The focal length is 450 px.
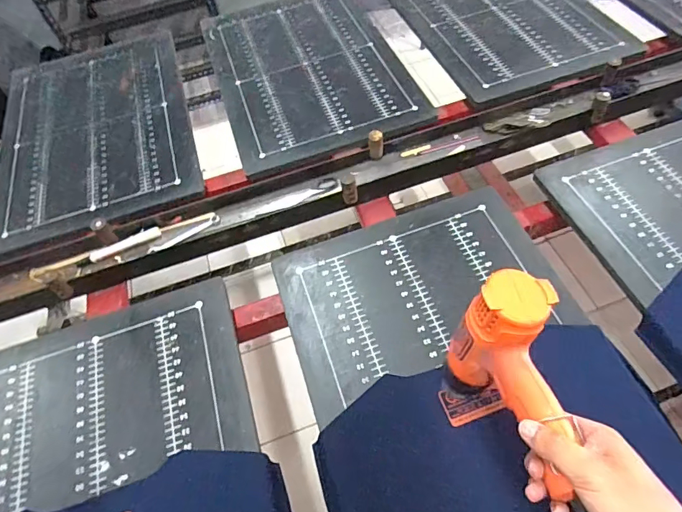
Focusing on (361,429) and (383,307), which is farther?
(383,307)

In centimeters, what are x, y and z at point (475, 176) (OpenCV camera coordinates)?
(28.5, -16.8, 94.8)

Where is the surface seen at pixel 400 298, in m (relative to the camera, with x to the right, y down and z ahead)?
(0.090, 0.063, 0.685)

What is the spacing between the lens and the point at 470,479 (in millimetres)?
549

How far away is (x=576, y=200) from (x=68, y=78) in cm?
118.9

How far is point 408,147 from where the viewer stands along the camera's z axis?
85.6 centimetres

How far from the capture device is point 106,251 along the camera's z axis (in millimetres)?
773

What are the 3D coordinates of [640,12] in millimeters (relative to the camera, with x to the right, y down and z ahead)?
(739, -599, 1090)

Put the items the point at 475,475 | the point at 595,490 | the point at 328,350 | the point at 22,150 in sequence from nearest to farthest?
the point at 595,490
the point at 475,475
the point at 328,350
the point at 22,150

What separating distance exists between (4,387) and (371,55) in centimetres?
93.4

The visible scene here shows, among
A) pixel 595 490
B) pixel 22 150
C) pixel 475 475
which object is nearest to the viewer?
pixel 595 490

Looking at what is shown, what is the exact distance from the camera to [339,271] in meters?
0.720

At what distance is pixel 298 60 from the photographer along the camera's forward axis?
1.063 meters

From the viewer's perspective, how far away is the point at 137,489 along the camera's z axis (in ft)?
1.927

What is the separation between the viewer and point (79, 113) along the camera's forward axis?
103.6 centimetres

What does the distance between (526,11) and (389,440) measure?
1.041 meters

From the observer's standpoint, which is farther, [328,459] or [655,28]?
[655,28]

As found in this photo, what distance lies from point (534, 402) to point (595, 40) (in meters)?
0.935

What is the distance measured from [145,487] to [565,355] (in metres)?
0.588

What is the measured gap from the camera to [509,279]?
41.3 cm

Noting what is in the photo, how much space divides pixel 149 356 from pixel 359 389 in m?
0.314

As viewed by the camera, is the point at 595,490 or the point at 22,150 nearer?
the point at 595,490

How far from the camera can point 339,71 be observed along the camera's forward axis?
1.014 meters
